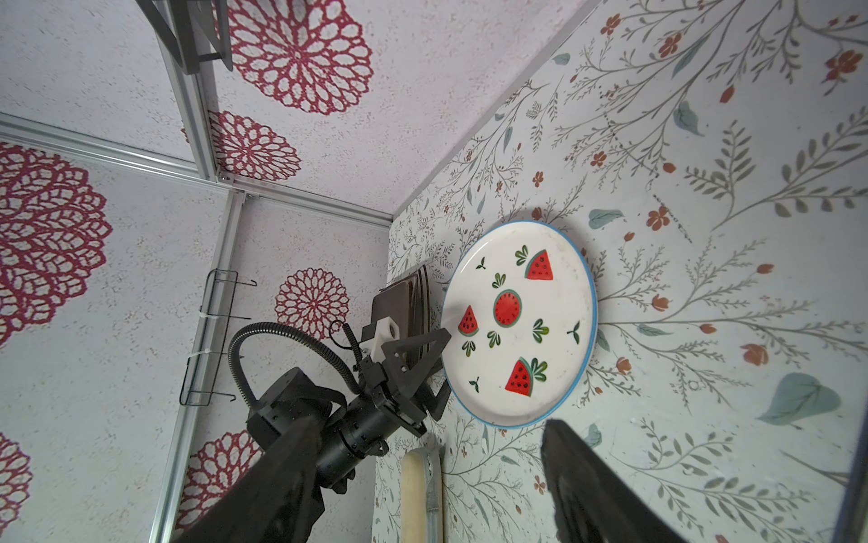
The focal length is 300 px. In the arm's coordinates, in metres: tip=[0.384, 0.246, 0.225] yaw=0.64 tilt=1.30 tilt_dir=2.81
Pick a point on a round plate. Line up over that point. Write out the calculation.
Round plate: pixel (520, 306)
Spot straight below the gripper: (741, 427)
Gap right in the picture ≈ -0.155 m
Gap up in the picture ≈ 0.114 m
Picture right, in the arm's axes = (cos(yaw), sin(yaw)) = (cos(0.64), sin(0.64)) = (0.802, 0.597)
Picture up, in the arm's axes = (-sin(yaw), cos(yaw)) = (-0.597, 0.802)
Move = gap right * picture right + gap up * picture up = -0.155 * (0.802, 0.597) + 0.114 * (-0.597, 0.802) = (-0.192, -0.001) m
Goal = tip + move = (0.384, 0.246) + (-0.192, -0.001) = (0.192, 0.245) m
Length of the move = sqrt((-0.192)^2 + (-0.001)^2) = 0.192 m
Lined up to begin with (within 0.02 m)? 0.192 >= 0.02, so no
